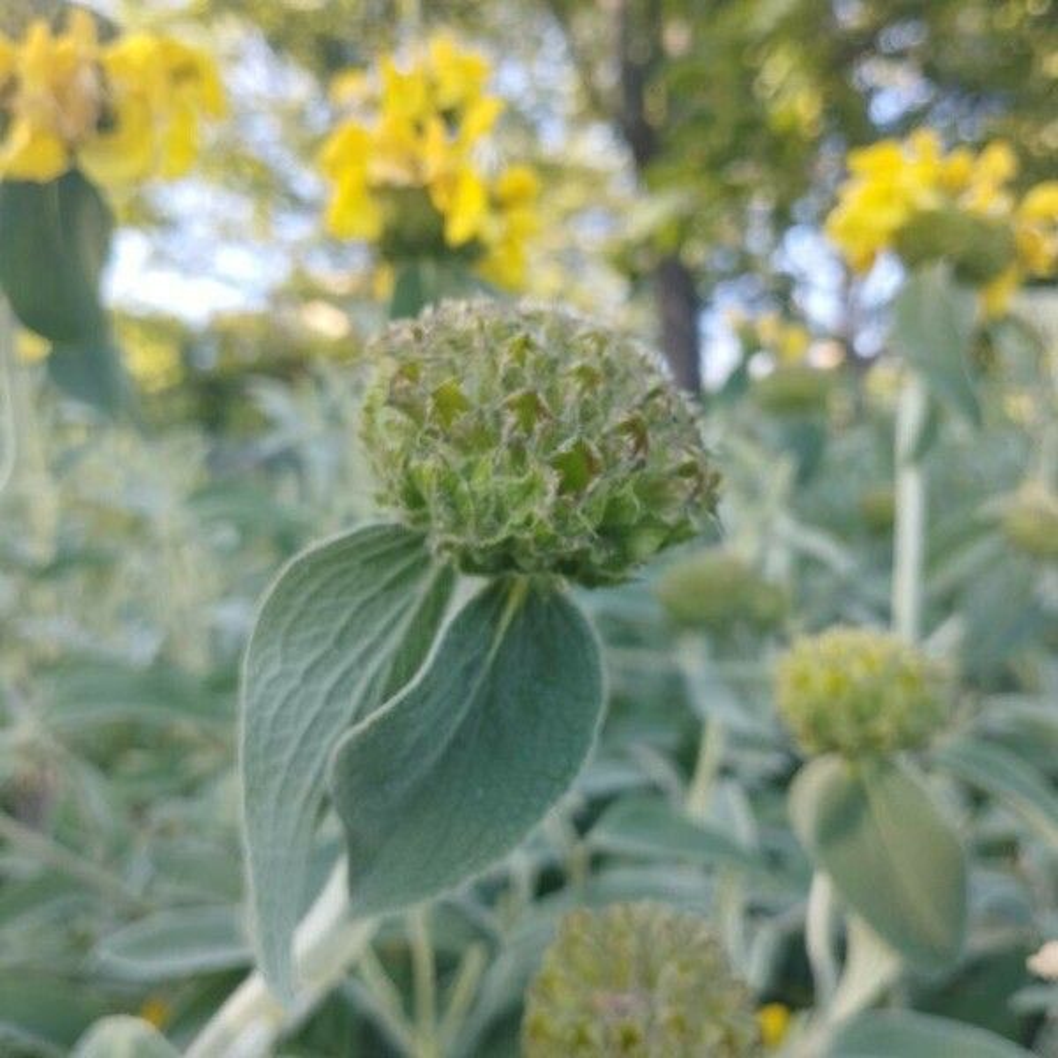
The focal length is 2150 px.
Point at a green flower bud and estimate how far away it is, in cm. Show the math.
Pixel: (533, 443)
Edge pixels: (374, 379), (709, 510)
Span in pixels = √((709 − 374)² + (510 − 379)²) = 360 px
Real span ≈ 4.6 cm
Depth = focal length × real span ÷ span in pixels = 2150 × 4.6 ÷ 360 = 27.5 cm
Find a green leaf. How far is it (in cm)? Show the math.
Pixel: (320, 695)
Edge pixels: (263, 970), (379, 526)
Span in pixels = √((379 − 263)² + (970 − 526)²) = 459 px
Real span ≈ 6.0 cm
Depth = focal length × real span ÷ span in pixels = 2150 × 6.0 ÷ 459 = 28.1 cm
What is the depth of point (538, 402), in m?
0.268
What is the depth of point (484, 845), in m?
0.271
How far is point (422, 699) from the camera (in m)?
0.273
